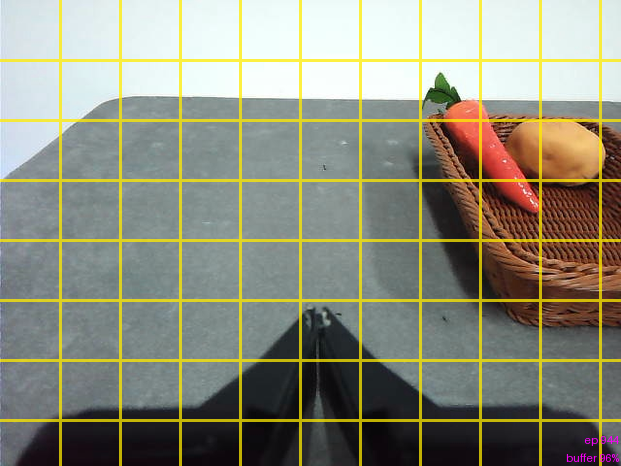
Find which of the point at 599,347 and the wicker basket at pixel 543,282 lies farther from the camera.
The point at 599,347.

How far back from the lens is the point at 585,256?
~13.6 inches.

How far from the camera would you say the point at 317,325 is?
~4.6 inches.

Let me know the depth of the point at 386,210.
~16.5 inches.

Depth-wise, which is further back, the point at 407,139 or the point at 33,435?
The point at 407,139.

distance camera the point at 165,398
~9.5 inches.

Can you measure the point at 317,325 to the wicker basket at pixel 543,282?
~7.0 inches.

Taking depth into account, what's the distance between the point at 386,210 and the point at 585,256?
~6.5 inches.

